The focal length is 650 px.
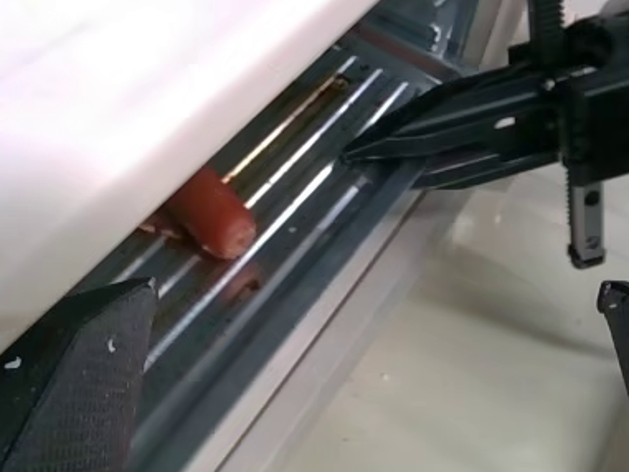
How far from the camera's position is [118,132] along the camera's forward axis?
83mm

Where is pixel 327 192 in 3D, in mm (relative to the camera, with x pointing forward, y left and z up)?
(227, -5, 15)

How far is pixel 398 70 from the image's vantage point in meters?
0.27

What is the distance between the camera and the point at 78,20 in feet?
0.30

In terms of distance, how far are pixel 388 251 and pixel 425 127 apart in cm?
8.3

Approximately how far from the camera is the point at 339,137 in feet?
0.79

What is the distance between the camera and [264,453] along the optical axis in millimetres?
233

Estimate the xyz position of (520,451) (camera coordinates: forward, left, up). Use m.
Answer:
(0.242, -0.078, -0.081)

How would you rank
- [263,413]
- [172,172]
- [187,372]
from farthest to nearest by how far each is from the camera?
[263,413] > [187,372] > [172,172]

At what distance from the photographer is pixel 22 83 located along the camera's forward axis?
3.34 inches

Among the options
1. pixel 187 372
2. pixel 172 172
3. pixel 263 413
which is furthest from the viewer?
pixel 263 413

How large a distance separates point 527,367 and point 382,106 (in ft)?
0.40

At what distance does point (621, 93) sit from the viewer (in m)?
0.19

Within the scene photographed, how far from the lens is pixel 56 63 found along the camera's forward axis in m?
0.09

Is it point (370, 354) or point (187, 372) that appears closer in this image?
point (187, 372)

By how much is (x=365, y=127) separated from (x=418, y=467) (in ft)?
0.42

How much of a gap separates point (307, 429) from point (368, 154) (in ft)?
0.34

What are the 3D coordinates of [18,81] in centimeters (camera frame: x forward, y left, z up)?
(8.5, 3.8, 2.0)

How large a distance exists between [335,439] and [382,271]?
0.08 m

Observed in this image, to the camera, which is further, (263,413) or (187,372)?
(263,413)

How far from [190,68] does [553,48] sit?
159mm

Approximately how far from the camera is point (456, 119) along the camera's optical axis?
0.697ft
